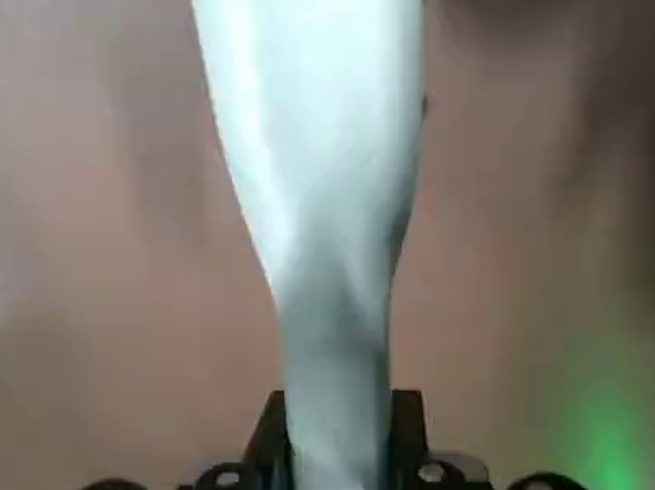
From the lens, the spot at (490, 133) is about 21.1 cm away.
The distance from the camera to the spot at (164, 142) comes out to 24.7 cm.
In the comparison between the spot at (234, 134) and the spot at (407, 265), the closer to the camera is the spot at (234, 134).
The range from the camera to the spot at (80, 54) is 22.7 cm.
